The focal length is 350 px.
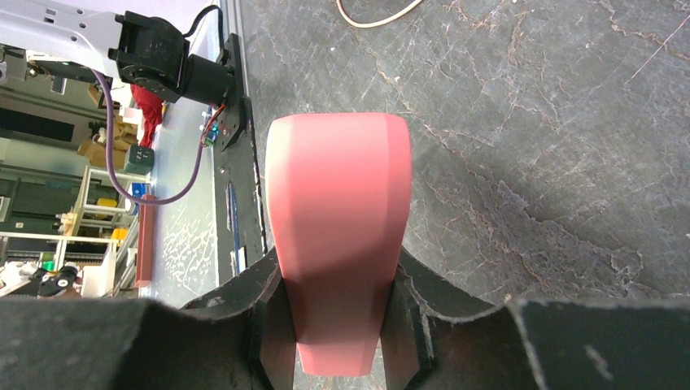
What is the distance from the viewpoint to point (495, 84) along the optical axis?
0.198m

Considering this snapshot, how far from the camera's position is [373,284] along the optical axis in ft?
0.290

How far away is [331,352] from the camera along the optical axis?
0.118m

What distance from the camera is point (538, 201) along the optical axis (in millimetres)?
170

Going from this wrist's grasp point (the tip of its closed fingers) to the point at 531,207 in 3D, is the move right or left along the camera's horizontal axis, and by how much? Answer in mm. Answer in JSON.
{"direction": "right", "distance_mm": 94}

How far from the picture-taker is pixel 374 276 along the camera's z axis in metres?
0.086

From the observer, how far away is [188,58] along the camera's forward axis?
0.474 meters

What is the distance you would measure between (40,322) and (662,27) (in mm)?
212

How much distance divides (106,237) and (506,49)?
502.3 centimetres

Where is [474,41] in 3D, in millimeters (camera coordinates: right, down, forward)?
(80, -94, 213)

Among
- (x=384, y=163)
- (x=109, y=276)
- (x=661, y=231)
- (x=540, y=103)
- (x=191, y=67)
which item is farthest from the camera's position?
(x=109, y=276)

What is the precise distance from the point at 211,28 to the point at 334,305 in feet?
2.373

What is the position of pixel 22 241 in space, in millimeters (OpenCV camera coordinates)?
(-2944, 418, 3199)

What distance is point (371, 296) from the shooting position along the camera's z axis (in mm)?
92

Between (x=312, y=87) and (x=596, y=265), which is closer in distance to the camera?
(x=596, y=265)

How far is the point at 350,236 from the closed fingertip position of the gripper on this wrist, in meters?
0.074

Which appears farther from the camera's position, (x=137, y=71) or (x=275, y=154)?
(x=137, y=71)

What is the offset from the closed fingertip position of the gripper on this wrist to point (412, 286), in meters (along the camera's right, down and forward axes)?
(0.018, 0.005, -0.064)

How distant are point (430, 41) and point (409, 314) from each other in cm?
21.8

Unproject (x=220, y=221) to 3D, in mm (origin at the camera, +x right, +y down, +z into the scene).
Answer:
(-165, 34, 475)

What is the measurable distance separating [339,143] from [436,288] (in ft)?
0.141

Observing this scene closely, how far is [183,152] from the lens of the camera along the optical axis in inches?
27.17

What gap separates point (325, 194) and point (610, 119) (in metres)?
0.150

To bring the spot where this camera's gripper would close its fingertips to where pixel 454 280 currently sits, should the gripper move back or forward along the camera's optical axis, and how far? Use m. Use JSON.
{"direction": "forward", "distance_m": 0.049}

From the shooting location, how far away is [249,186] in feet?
1.410

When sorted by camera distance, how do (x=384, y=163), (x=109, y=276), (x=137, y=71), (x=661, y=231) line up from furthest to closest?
(x=109, y=276) → (x=137, y=71) → (x=661, y=231) → (x=384, y=163)

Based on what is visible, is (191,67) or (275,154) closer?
(275,154)
